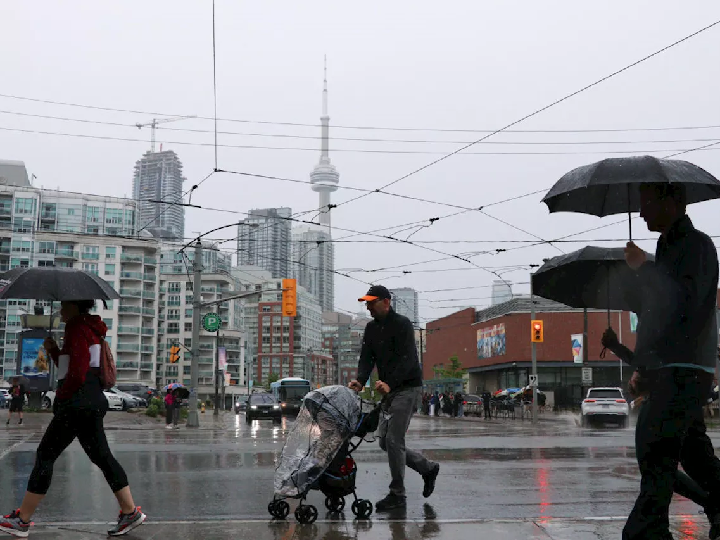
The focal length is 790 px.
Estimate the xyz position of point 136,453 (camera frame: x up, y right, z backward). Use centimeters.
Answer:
(-312, -380, -1344)

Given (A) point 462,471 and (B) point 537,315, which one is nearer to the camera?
(A) point 462,471

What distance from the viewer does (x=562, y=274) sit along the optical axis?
662 cm

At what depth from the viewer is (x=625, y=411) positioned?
108 feet

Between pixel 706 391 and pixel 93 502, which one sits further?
pixel 93 502

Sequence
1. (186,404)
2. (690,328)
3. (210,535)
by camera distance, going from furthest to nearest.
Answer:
(186,404) > (210,535) > (690,328)

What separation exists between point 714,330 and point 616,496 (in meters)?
4.01

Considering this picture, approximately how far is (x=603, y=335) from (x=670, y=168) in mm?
1130

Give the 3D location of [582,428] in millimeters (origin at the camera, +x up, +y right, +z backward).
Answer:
(-6144, 8645, -31003)

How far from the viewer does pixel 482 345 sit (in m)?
71.4

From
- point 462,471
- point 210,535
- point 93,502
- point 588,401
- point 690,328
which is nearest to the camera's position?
point 690,328

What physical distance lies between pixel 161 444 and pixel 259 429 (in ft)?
36.3

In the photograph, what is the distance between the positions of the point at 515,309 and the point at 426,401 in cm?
1396

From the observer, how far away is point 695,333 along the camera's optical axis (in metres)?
4.17

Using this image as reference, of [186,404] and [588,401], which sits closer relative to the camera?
[588,401]

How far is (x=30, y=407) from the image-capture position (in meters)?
34.5

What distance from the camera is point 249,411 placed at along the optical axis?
38.0 m

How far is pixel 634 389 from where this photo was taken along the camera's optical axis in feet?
15.0

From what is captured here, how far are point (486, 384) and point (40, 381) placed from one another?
159 feet

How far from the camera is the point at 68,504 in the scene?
7.33 m

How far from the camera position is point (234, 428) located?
28511 millimetres

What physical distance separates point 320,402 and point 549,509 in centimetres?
229

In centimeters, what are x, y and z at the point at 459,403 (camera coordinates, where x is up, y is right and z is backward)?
(-815, 606, -4857)
